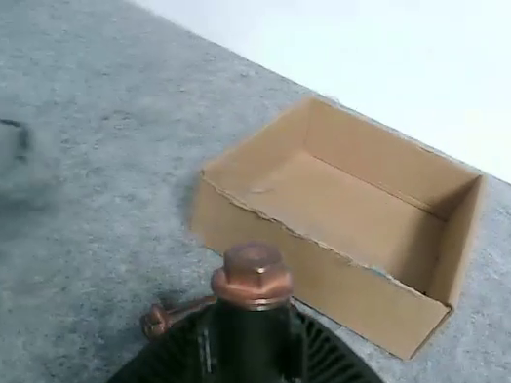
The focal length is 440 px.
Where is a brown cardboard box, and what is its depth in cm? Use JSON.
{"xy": [370, 214], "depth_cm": 33.4}
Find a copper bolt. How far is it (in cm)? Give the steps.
Pixel: (255, 280)
Edges: (213, 275), (290, 275)
Apparent size = 290 - 213 = 77 px
Physical size ≈ 2.0 cm
Distance = focal length × physical size / apparent size = 440 × 2.0 / 77 = 11.4 cm
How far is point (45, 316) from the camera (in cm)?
21.7
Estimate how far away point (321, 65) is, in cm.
46.4
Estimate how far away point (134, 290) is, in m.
0.239
